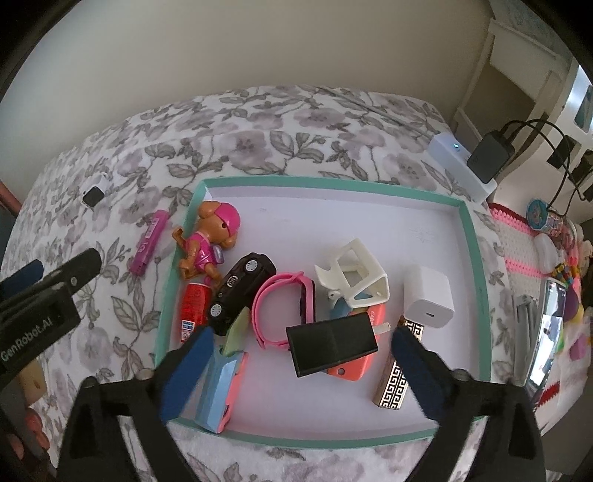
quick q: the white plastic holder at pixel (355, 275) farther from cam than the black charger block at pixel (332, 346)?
Yes
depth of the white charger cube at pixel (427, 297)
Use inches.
It's about 6.0 in away.
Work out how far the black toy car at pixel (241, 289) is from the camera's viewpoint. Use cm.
Maybe 17.1 cm.
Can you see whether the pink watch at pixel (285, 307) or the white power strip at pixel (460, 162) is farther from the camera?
The white power strip is farther.
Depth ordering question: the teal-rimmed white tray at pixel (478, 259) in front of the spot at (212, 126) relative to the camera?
Yes
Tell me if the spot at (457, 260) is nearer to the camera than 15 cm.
No
